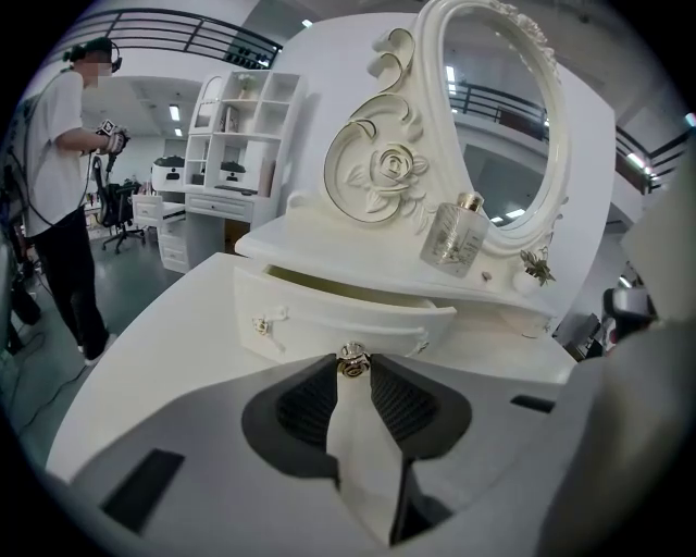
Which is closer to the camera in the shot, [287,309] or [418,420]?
[418,420]

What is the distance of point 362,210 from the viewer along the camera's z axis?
216 mm

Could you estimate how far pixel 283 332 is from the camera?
0.375 feet

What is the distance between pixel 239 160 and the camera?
1376 mm

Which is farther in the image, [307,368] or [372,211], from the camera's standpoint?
[372,211]

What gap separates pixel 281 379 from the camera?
7.1 centimetres

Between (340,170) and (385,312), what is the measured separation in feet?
0.598

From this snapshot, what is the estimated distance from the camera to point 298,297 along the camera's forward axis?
10.7 centimetres

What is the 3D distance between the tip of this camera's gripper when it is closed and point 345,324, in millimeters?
22

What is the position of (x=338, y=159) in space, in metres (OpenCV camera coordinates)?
(-0.015, -0.147, 0.181)

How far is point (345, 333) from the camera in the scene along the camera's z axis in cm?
11.2

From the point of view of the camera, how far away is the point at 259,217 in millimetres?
1112

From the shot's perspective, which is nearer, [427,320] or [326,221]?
[427,320]

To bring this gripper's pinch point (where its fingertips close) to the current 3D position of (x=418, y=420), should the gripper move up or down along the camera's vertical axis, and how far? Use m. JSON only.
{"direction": "down", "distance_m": 0.018}

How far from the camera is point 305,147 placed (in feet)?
3.806

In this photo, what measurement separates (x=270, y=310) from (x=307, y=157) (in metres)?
1.547

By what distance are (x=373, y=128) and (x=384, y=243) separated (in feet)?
0.500

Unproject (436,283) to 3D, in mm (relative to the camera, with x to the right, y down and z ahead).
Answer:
(79, 7, 140)

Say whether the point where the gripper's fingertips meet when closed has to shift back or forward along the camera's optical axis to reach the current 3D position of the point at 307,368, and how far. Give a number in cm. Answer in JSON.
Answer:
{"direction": "back", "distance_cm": 2.4}

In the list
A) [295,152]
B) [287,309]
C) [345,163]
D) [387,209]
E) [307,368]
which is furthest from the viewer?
[295,152]

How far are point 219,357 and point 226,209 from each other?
4.247ft

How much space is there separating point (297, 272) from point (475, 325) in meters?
0.335

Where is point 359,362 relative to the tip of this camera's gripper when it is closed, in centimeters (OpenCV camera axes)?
(-0.2, 0.8, -0.3)

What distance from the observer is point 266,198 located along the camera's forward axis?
1167 millimetres

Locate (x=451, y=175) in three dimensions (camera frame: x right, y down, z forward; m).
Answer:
(0.149, -0.146, 0.195)

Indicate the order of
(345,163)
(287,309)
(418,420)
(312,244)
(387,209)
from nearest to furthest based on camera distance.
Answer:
(418,420) → (287,309) → (312,244) → (345,163) → (387,209)

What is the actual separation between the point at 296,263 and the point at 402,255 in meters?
0.130
